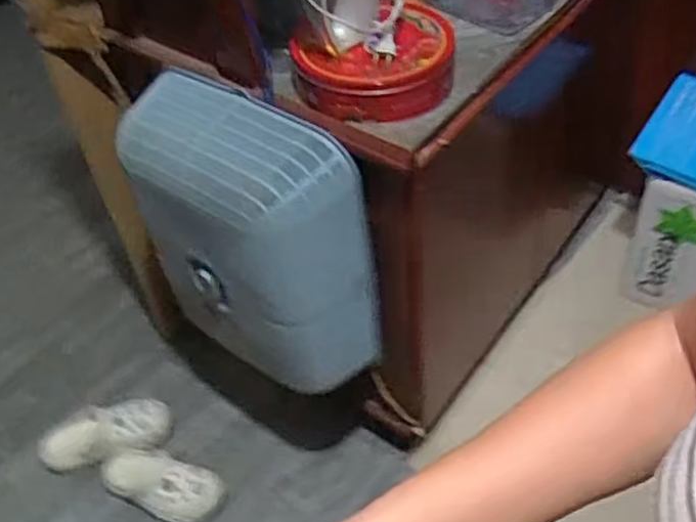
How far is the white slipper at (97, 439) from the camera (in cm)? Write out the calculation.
Opposite edges: (38, 450), (172, 415)
Real size across the line of sight: about 29.0 cm
Size in the image = sqrt((172 - 38)^2 + (450 - 415)^2) = 138 px
Focal length: about 720 px
Depth = focal length * real size / size in the image = 720 * 29.0 / 138 = 151.3 cm
